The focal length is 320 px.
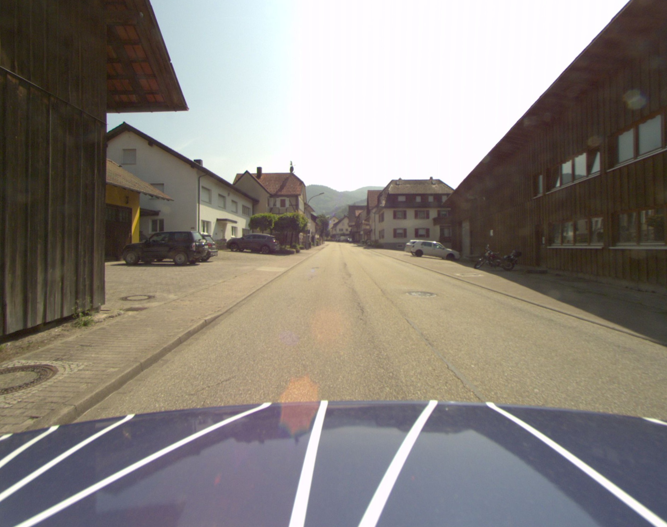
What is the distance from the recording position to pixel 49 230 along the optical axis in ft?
15.5

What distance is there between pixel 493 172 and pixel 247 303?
2108 cm

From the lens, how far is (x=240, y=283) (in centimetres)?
1164

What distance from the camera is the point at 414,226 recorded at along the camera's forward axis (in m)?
52.6

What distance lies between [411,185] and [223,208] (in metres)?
35.3

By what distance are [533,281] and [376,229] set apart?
2167 inches

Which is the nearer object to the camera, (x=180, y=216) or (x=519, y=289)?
(x=519, y=289)

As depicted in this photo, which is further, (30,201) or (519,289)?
(519,289)

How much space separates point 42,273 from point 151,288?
5.57 meters

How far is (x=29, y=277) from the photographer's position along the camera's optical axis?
4.45 metres

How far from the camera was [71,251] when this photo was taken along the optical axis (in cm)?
516

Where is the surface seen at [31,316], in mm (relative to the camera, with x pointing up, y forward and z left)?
(-742, 4529, 4289)

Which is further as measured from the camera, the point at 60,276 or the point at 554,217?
the point at 554,217

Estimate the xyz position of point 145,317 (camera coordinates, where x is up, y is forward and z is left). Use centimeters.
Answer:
(-108, 647, 377)

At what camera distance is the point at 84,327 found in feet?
17.6

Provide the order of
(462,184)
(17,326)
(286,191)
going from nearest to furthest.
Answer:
(17,326) → (462,184) → (286,191)

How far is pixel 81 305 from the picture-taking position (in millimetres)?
5396

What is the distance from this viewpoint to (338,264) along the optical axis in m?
20.4

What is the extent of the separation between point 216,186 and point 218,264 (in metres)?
12.8

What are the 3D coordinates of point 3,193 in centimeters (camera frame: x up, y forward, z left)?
(91, 398, 426)

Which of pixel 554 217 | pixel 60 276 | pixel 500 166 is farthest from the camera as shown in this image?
pixel 500 166

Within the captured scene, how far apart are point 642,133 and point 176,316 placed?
13.0m

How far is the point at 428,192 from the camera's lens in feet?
171
